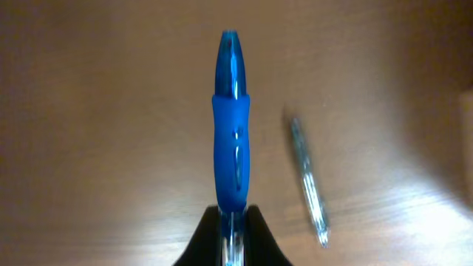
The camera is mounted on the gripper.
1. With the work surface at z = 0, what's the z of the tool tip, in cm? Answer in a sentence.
To bring its tips level with the work surface, the hand must descend 12.9 centimetres.
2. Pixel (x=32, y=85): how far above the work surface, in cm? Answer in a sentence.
Relative to the work surface, the height of pixel (x=32, y=85) is 0.0 centimetres.
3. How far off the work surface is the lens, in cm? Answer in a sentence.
The lens's height over the work surface is 20.9 centimetres.
